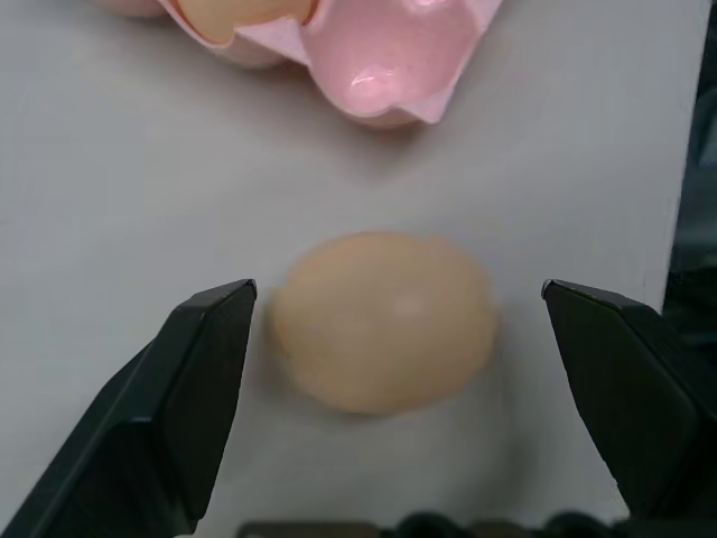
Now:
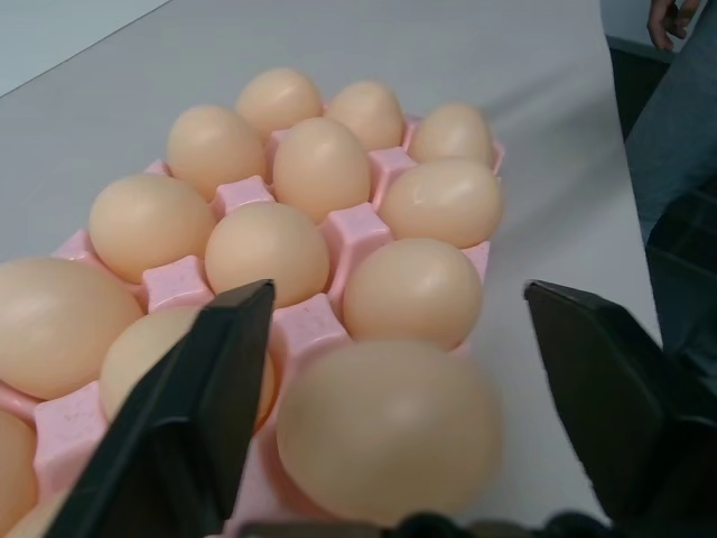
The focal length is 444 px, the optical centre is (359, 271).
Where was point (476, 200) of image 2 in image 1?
out of view
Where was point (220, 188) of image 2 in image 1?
out of view
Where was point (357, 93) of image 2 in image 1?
out of view
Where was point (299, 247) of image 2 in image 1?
out of view
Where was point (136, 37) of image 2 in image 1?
out of view
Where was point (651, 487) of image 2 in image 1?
on the gripper
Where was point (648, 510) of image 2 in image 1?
on the gripper
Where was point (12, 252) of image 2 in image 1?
out of view
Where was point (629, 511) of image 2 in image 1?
on the gripper
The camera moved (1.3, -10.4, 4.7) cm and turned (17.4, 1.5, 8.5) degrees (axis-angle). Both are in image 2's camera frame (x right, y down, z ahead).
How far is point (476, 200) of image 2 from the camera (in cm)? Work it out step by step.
Match in image 1: out of view, so can't triangulate
Depth ≈ 15.7 cm
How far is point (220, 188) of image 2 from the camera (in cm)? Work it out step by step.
Match in image 1: out of view, so can't triangulate
Depth ≈ 17.1 cm
